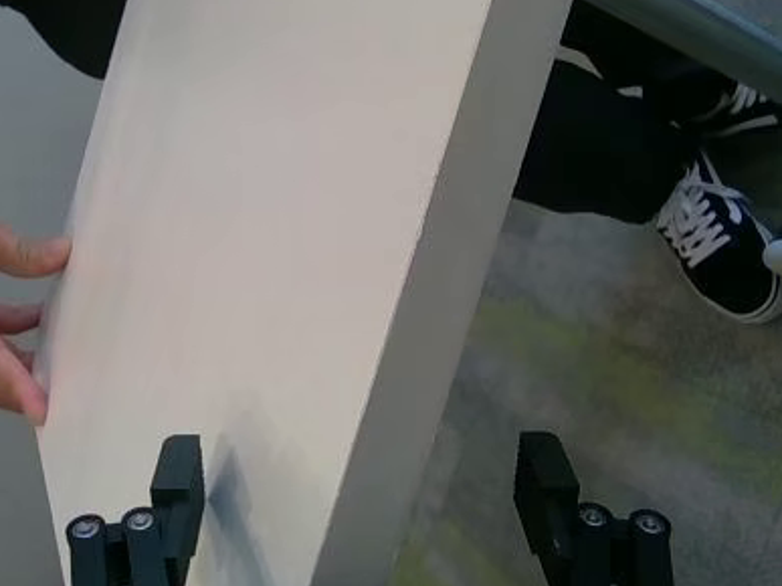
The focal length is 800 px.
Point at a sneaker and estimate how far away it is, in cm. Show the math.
Location: (708, 223)
Edge pixels: (678, 184), (771, 319)
Apparent span = √((771 - 678)² + (319 - 184)²) = 164 px
Physical span ≈ 17.9 cm
Depth = focal length · physical span / apparent span = 800 · 17.9 / 164 = 87.3 cm
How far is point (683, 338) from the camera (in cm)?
97.9
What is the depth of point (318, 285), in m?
0.154
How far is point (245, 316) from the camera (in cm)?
18.6
